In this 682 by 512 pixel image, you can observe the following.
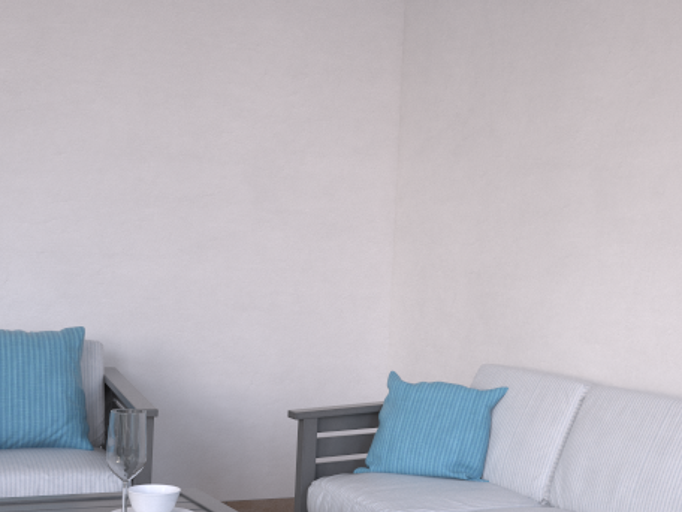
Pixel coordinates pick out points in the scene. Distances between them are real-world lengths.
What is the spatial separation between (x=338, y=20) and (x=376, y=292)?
1.14 metres

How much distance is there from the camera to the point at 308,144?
5.51 m

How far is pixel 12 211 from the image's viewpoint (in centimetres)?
504

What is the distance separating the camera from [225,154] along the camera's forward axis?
5.36 m

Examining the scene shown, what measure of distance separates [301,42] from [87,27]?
0.86 m

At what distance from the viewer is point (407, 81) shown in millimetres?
5613

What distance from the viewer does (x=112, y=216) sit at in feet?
17.0

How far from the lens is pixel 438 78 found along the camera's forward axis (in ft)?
17.6

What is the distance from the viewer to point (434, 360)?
17.4 feet

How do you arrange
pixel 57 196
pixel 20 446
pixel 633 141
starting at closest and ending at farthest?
pixel 633 141 < pixel 20 446 < pixel 57 196

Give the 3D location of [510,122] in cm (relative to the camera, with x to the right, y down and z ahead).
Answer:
(62, -49, 483)

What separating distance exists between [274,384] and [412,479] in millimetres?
1384

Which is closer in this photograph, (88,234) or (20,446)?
(20,446)

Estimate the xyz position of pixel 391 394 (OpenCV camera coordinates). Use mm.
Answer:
(168, 463, 4442)

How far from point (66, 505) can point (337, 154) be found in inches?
98.0

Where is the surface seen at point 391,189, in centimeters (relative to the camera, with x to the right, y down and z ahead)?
(22, -28, 566)

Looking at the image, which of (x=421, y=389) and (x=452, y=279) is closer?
(x=421, y=389)

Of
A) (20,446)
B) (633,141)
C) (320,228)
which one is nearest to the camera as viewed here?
(633,141)

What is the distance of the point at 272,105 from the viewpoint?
5437 mm

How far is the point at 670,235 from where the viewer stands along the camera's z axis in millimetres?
3941

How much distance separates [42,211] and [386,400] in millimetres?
1544

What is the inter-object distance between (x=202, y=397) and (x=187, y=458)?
0.81 feet
